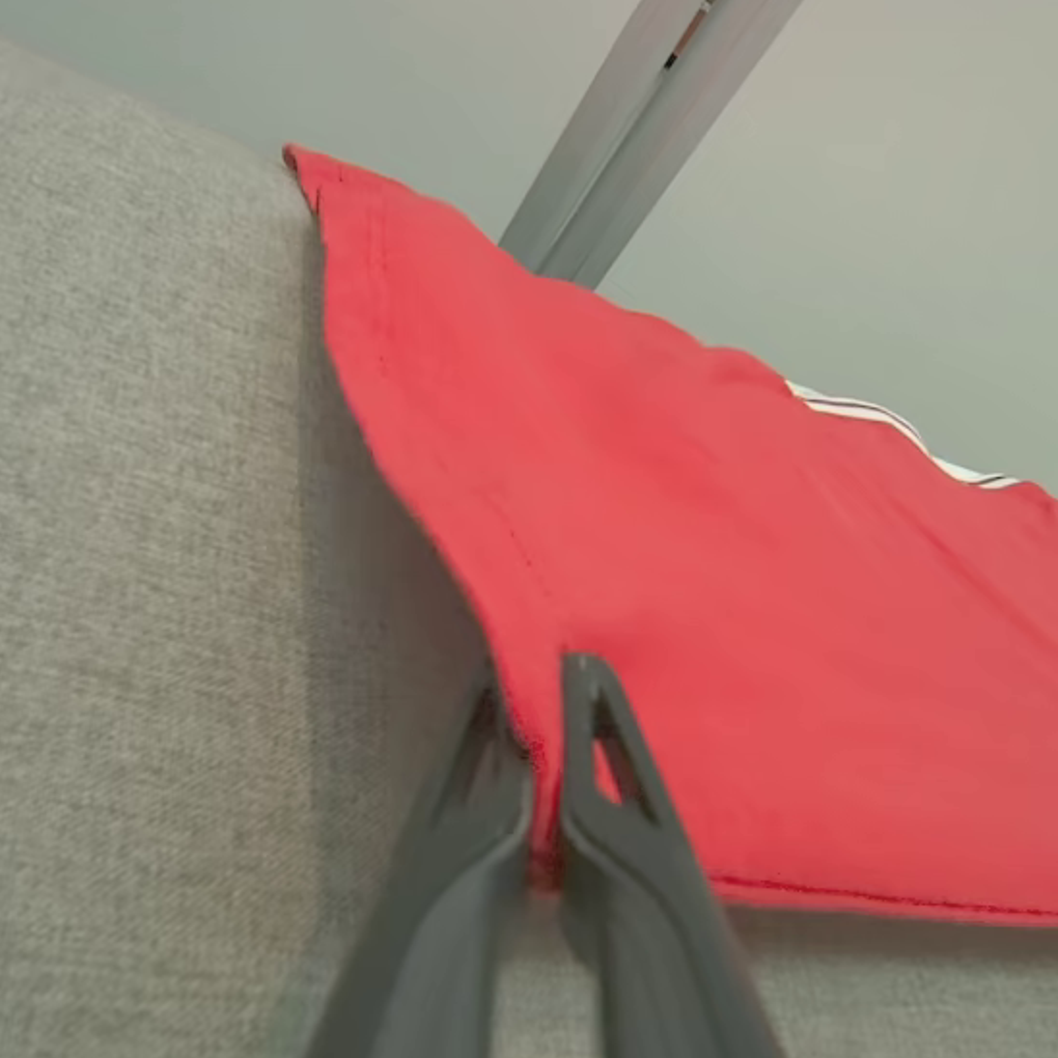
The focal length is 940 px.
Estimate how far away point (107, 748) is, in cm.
12.5
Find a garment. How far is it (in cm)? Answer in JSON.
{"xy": [823, 703], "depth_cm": 20.0}
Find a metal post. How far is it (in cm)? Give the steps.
Pixel: (647, 107)
Endpoints: (602, 65), (702, 138)
Apparent size = √((702 − 602)² + (138 − 65)²) = 124 px
True size ≈ 7.3 cm
Distance from the camera = focal length × true size ÷ apparent size = 940 × 7.3 ÷ 124 = 55.3 cm
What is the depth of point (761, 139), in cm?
56.1
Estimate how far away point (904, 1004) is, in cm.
17.2
